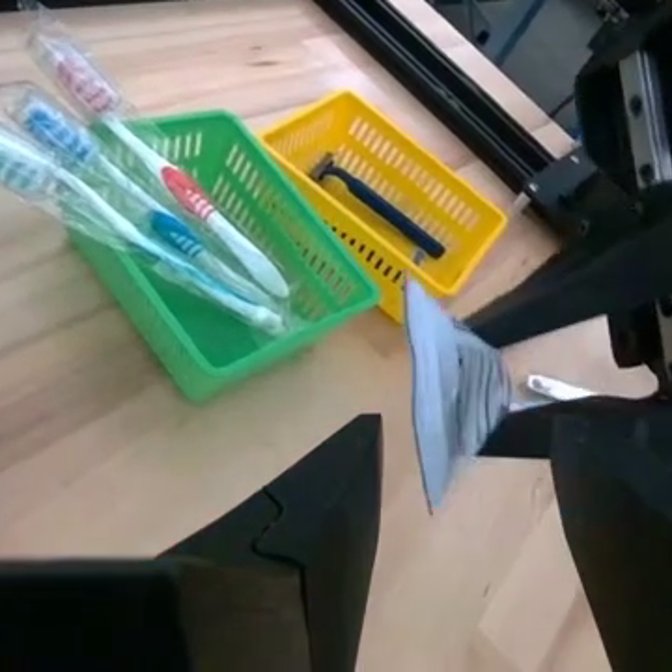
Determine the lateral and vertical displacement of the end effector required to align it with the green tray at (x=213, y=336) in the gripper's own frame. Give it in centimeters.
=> It's 12.1 centimeters to the left and 5.5 centimeters down in the gripper's frame.
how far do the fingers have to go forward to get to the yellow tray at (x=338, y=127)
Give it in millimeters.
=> Roughly 378 millimeters.
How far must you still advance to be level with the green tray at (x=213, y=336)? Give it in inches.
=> 8.4 inches from the fingertips.
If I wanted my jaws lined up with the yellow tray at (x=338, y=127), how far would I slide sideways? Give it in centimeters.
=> Close to 6.9 centimeters to the left.
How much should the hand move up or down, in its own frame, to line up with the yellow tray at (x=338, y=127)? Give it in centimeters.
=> Move the gripper 5.1 centimeters up.
